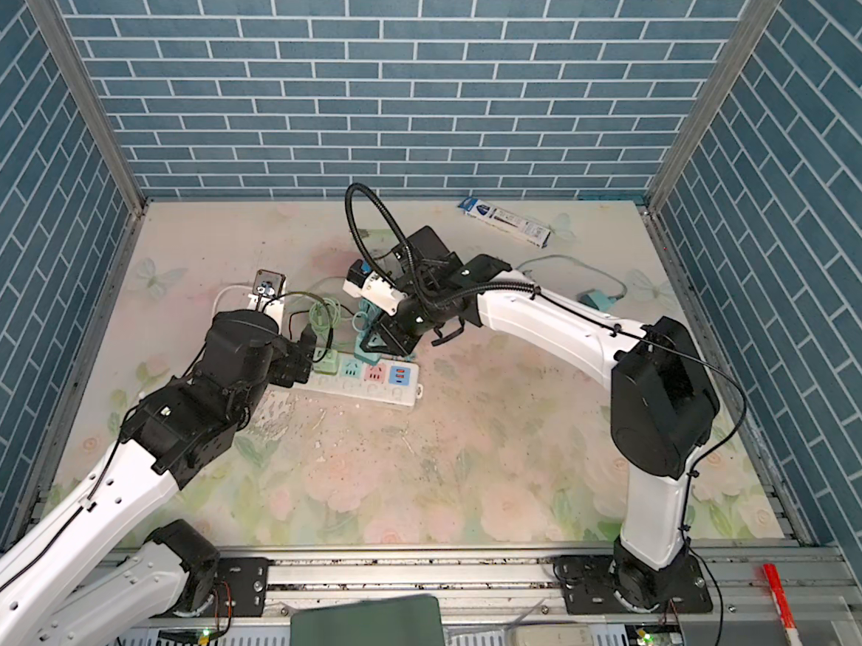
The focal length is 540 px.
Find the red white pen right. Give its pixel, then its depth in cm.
(770, 571), 76.0 cm
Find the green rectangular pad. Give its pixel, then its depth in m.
(372, 635), 0.706 m
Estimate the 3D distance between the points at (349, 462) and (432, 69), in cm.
71.3
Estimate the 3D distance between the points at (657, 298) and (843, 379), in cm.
33.7
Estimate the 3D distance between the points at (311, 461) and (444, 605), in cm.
27.7
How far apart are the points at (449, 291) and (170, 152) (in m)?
0.788
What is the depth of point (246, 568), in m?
0.761
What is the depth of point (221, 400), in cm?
54.2
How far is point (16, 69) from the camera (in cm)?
86.9
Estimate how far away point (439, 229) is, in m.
1.191
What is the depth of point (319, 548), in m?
0.797
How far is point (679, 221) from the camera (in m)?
1.206
